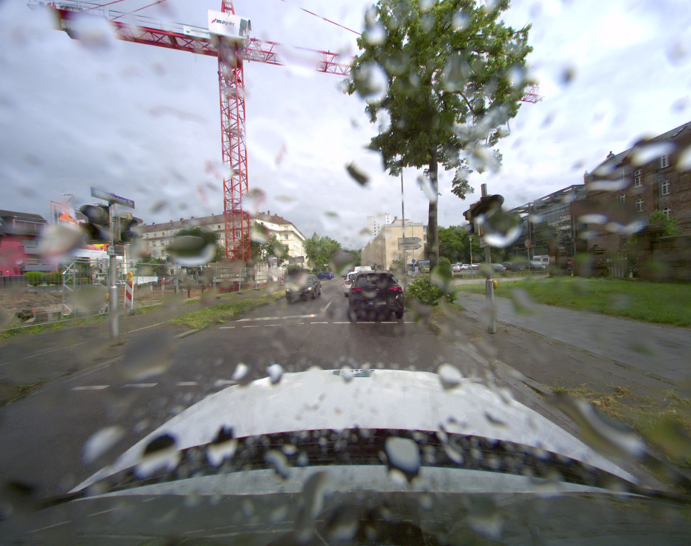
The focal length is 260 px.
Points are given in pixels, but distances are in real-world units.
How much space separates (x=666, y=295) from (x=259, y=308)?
569 inches

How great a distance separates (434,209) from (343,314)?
16.7 ft

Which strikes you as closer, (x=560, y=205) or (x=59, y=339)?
(x=59, y=339)

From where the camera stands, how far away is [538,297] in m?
9.53

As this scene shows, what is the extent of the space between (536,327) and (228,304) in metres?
11.8

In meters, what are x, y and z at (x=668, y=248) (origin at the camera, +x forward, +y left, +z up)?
(12.38, -15.22, 1.11)

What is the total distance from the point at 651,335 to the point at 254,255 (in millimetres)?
39611

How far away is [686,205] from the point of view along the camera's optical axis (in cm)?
3556

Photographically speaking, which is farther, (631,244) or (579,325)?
(631,244)

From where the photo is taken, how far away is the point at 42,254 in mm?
43413

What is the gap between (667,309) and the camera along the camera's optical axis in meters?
6.02

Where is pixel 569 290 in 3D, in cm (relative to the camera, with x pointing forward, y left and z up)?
(1027, -872, -74)

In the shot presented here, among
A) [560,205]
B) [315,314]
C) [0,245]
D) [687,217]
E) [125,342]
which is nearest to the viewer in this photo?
[125,342]

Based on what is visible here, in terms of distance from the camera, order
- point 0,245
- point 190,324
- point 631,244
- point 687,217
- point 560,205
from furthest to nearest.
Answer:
point 560,205, point 0,245, point 687,217, point 631,244, point 190,324

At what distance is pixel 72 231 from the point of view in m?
10.3

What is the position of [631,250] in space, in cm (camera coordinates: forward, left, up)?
(1445, -1573, 116)

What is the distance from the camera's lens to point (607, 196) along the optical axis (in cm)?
4683

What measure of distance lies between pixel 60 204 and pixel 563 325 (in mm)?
16697

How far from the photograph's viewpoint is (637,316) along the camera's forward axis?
5915 mm

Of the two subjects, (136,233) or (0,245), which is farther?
(0,245)

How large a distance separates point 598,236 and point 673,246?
1925 inches

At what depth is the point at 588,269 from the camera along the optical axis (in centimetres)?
1738

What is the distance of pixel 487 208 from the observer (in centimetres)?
537
